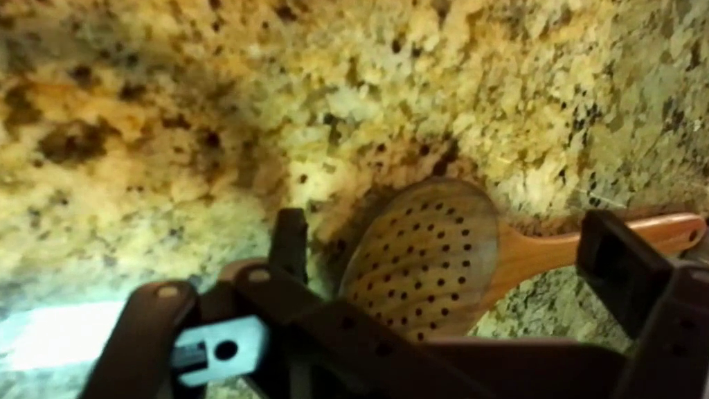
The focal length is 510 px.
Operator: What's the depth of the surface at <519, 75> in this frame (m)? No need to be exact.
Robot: 0.20 metres
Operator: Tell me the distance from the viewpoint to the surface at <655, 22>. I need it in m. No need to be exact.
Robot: 0.24 metres
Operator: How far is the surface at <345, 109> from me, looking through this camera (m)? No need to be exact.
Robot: 0.17 metres
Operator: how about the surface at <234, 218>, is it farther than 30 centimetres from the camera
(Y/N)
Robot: N
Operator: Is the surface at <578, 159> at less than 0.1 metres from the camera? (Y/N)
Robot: N
